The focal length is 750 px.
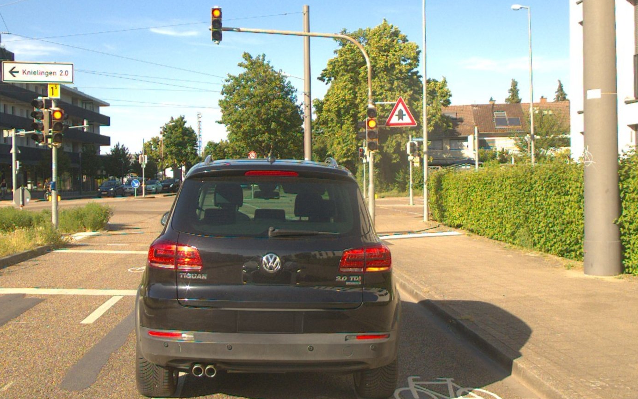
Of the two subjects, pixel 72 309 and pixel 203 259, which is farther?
pixel 72 309

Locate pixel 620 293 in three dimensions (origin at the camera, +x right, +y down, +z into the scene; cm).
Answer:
(364, 108, 926)

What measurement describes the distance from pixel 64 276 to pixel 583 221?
831 cm

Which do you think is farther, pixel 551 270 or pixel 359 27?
pixel 359 27

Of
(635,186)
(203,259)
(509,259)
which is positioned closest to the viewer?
(203,259)

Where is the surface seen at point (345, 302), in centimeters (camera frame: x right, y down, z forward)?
(16, 61, 470)

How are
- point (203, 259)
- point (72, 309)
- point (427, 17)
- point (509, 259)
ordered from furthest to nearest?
point (427, 17)
point (509, 259)
point (72, 309)
point (203, 259)

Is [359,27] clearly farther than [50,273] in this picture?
Yes

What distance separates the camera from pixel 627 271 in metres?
11.5

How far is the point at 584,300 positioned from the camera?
29.1 ft

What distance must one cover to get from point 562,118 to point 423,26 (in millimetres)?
43390

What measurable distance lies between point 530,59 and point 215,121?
4183 cm

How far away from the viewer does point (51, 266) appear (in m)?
12.8

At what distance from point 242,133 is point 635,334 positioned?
6199 cm

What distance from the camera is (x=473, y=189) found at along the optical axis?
19.0 metres

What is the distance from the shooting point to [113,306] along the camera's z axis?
29.5 ft

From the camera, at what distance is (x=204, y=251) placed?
4.74 m

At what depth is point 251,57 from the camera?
221 feet

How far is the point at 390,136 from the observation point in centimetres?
4954

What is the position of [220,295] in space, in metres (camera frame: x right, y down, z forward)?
(-0.63, 0.58, 4.74)

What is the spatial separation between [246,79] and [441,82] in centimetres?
2290

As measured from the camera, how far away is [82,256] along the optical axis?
14544 mm

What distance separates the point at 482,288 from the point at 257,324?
593 cm
